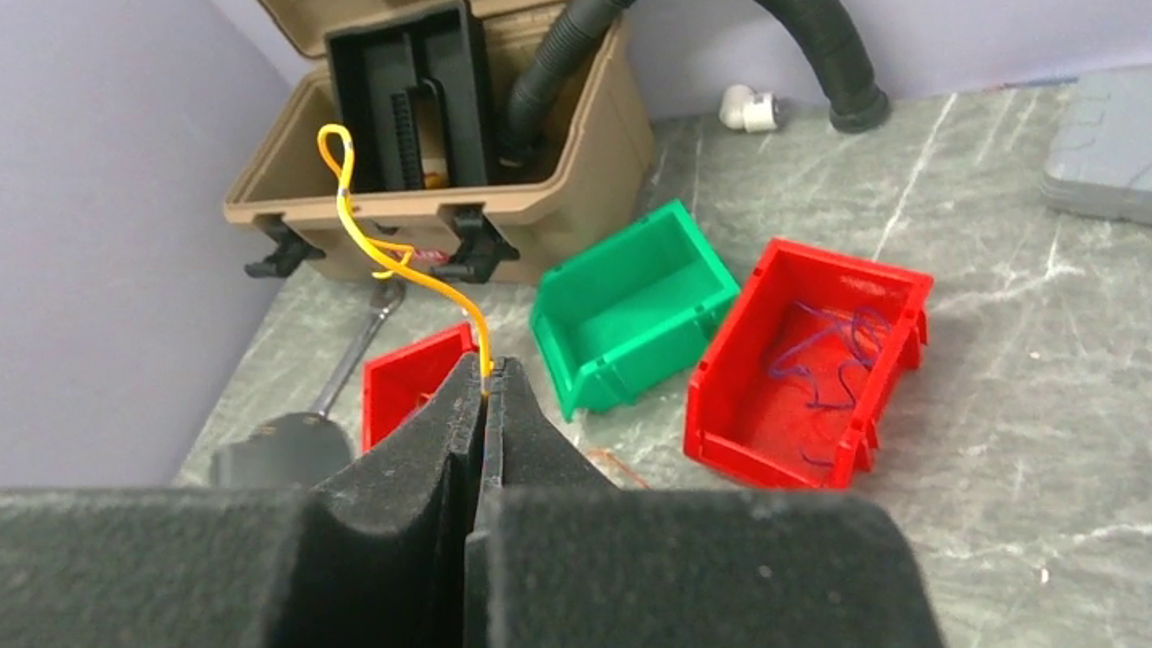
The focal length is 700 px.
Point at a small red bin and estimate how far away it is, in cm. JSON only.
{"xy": [791, 382], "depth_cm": 56.3}
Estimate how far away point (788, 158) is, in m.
0.695
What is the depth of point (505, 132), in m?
0.751
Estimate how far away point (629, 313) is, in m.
0.673
